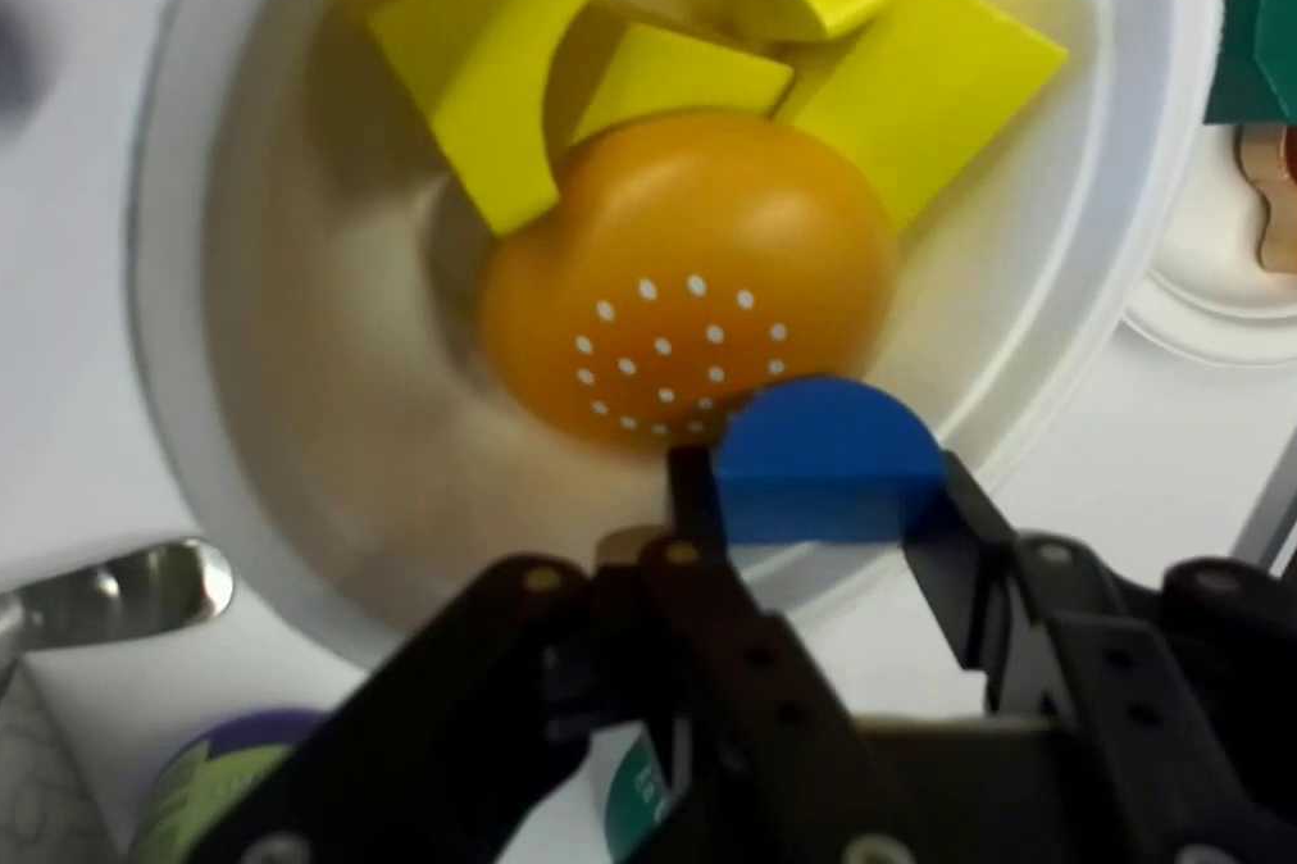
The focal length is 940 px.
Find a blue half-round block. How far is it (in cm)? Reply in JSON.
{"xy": [828, 442], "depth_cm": 15.1}
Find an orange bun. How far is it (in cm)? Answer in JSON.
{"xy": [695, 249], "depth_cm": 14.4}
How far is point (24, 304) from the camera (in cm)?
16.1
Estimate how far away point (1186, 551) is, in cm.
25.7
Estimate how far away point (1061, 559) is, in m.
0.126
